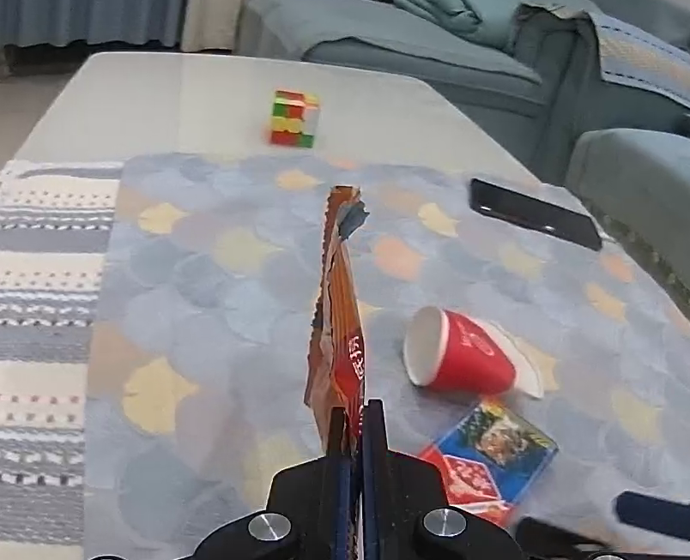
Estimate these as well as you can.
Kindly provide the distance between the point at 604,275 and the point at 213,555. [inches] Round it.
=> Approx. 21in
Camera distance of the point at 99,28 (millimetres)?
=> Approx. 1771mm
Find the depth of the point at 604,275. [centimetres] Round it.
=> Approx. 51cm
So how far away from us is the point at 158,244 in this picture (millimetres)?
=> Approx. 403mm
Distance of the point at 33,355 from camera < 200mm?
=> No
